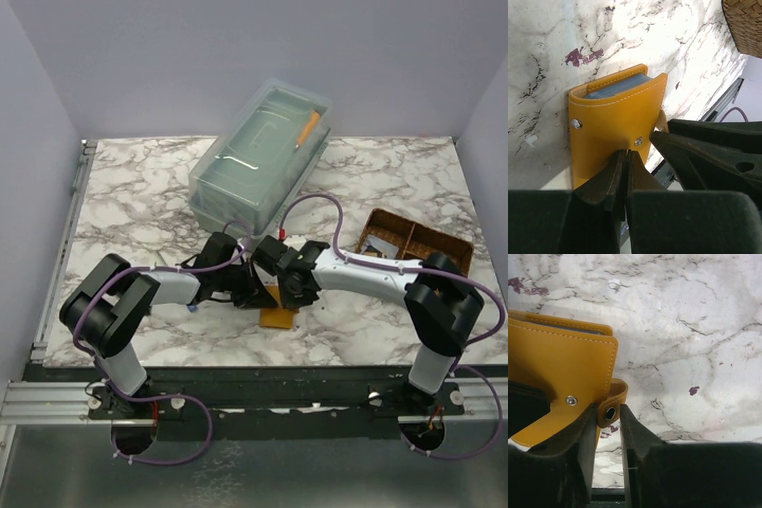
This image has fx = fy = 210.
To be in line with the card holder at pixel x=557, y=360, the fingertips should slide 3 centimeters to the left.
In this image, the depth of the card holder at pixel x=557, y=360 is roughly 13 centimeters.
